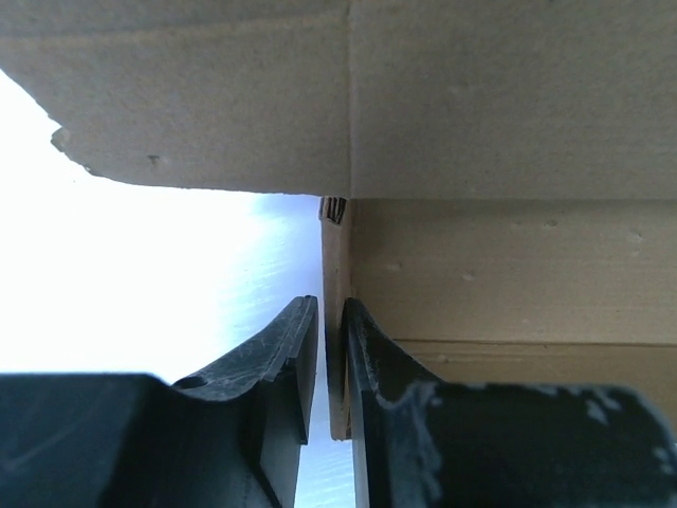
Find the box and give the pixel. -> column 508, row 106
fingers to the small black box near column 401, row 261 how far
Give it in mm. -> Not in this picture.
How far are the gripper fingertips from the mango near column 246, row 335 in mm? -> Mango not found.
